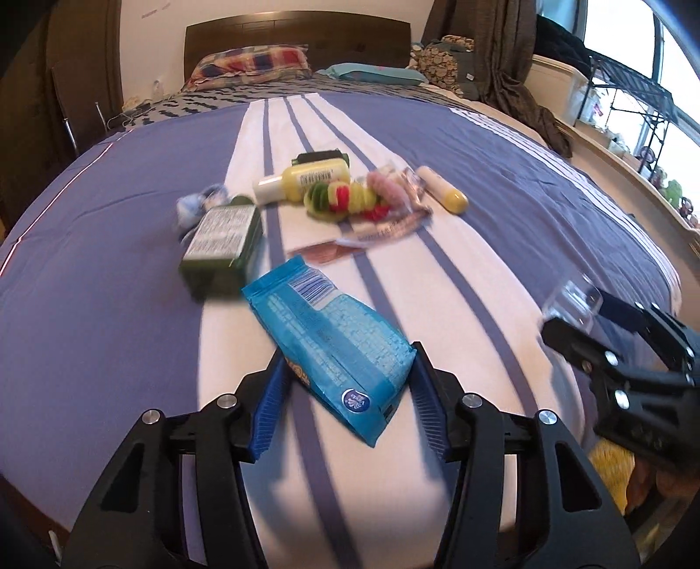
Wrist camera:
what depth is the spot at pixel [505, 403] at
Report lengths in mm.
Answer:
106 mm, roughly.
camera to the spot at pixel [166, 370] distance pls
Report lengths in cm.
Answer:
That's 10.8 cm.
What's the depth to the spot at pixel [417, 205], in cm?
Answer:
Approximately 20.3 cm.
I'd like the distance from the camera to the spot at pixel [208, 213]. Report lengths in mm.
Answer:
Maybe 158 mm.
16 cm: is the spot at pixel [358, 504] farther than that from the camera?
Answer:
no
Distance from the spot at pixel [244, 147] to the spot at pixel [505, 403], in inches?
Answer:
~15.4 in
